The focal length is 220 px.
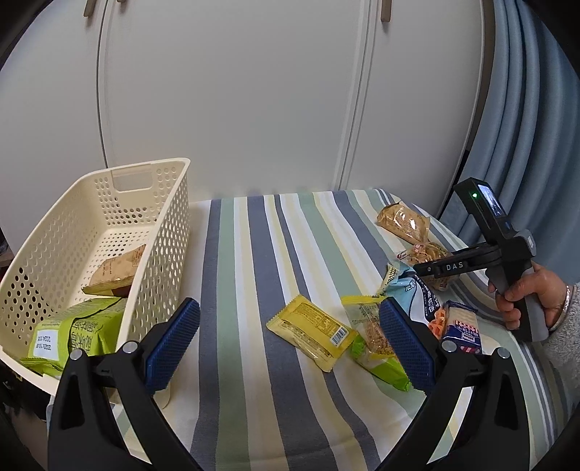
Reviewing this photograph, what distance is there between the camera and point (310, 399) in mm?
151

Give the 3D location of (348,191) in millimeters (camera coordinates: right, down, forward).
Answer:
(124, -95, 437)

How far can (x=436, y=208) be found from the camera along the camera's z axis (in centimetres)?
60.5

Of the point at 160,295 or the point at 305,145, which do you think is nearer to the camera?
the point at 160,295

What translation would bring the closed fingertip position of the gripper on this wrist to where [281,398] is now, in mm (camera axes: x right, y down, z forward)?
(-5, 99, 20)

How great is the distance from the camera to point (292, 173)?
0.393 meters

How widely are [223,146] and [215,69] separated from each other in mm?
129

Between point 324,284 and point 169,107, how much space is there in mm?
331

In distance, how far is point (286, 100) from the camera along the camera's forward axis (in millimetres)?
306

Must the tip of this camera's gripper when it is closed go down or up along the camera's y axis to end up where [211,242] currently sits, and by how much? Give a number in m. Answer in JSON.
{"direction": "up", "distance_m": 0.028}

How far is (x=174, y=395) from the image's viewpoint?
5.38 inches

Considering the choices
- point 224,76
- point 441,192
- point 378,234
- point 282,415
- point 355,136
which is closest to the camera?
point 282,415

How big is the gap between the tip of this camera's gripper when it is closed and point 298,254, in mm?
166

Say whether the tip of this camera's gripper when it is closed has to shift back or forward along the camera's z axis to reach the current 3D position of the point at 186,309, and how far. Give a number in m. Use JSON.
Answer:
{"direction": "back", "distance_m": 0.036}

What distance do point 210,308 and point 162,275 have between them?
0.232 ft

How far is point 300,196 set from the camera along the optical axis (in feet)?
1.328

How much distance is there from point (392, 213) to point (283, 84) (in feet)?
0.916

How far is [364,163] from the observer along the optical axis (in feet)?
1.394

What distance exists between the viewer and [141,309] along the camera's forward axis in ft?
0.359

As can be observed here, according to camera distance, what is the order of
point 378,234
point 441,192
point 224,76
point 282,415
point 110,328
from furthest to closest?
1. point 441,192
2. point 378,234
3. point 224,76
4. point 282,415
5. point 110,328

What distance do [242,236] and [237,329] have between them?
0.465 ft

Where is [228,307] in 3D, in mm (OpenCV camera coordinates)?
(-61, 73, 219)

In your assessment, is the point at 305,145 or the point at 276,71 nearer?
the point at 276,71

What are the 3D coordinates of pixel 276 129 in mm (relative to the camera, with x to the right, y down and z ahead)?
(-18, -177, 333)

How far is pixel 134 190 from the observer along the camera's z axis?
256 mm

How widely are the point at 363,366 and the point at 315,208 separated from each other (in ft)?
0.910

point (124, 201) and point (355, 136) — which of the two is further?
point (355, 136)
